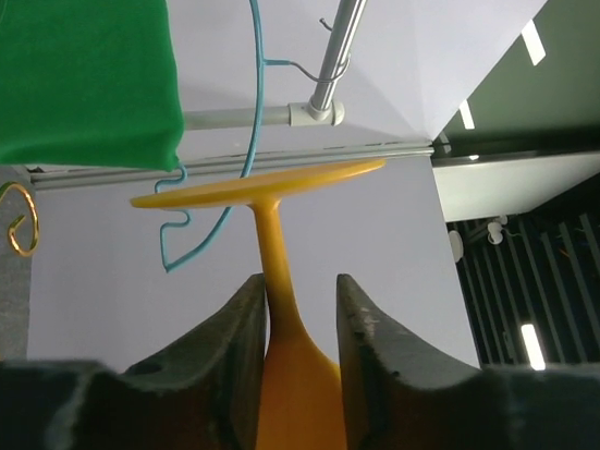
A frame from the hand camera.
The estimated depth of the stem at (273, 257) from the camera is 0.13 metres.
Between the spot at (533, 123) and the spot at (360, 205), the greater distance from the camera belongs to the spot at (533, 123).
Of the two, the spot at (301, 155) and the spot at (515, 108), the farther is the spot at (515, 108).
From the camera's viewpoint, the closer of the spot at (493, 195) and the spot at (391, 205) is the spot at (391, 205).
The spot at (541, 324) sits 2.51 metres from the camera.
The vector from the spot at (533, 123) to the stem at (273, 257) has a length of 1.74 metres.
